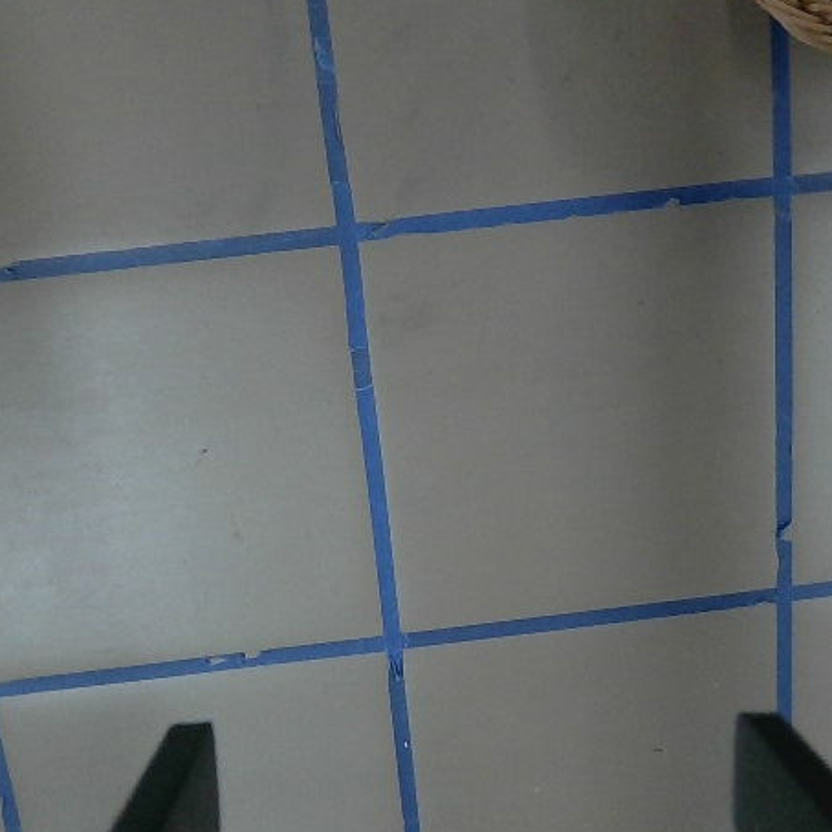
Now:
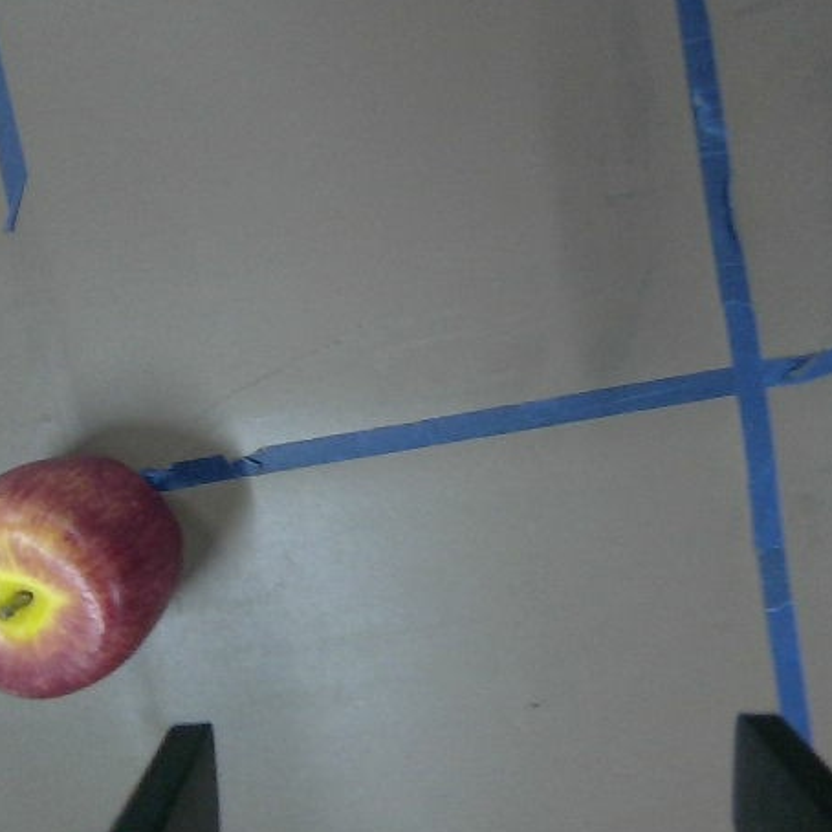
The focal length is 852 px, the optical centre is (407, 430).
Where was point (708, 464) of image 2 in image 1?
[320, 290]
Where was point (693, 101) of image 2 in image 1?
[311, 45]
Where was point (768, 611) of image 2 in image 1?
[358, 390]
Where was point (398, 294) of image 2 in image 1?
[114, 158]
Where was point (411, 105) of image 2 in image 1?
[124, 27]
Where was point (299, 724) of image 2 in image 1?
[41, 461]
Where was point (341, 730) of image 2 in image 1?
[71, 465]
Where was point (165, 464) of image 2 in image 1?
out of view
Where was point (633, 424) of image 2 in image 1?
[271, 259]
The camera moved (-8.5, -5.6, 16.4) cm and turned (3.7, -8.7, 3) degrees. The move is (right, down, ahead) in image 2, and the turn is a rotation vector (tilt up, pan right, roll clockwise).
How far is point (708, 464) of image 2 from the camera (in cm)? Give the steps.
Match in image 1: (320, 290)
Lens distortion: small
Corrected for the turn = (320, 290) rotated by (-3.7, 8.7, -3) degrees = (444, 348)
Parallax in x = 444 - 708 = -264 px
Pixels from centre = 444 - 407 = 37 px
Depth = (focal length × move right - pixels from centre × move ahead) / parallax = (852 × (-8.5) - 37 × 16.4) / (-264) = (-7242 - 606.8) / (-264) = -7848.8 / (-264) = 29.7 cm
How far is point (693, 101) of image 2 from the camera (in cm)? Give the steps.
Match in image 1: (311, 45)
Lens distortion: small
Corrected for the turn = (311, 45) rotated by (-3.7, 8.7, -3) degrees = (424, 114)
Parallax in x = 424 - 693 = -269 px
Pixels from centre = 424 - 407 = 17 px
Depth = (focal length × move right - pixels from centre × move ahead) / parallax = (852 × (-8.5) - 17 × 16.4) / (-269) = (-7242 - 278.8) / (-269) = -7520.8 / (-269) = 28.0 cm
